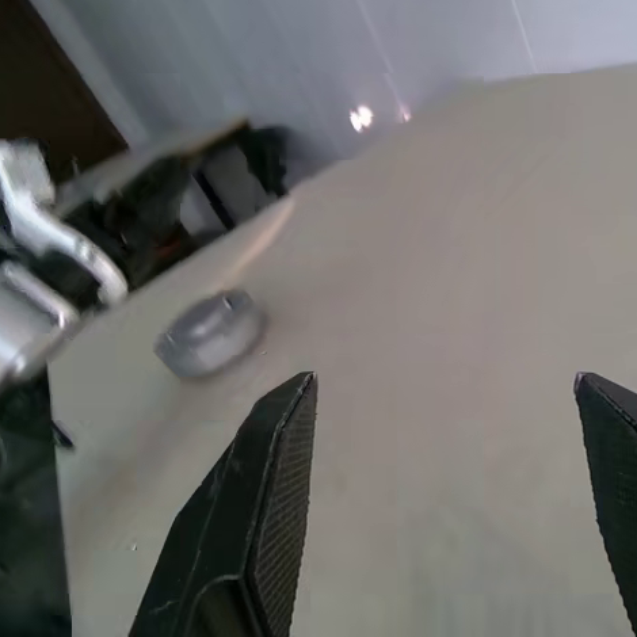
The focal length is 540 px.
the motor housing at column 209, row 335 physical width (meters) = 0.062
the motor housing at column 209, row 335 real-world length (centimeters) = 9.2
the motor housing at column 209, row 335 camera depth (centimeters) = 45.6
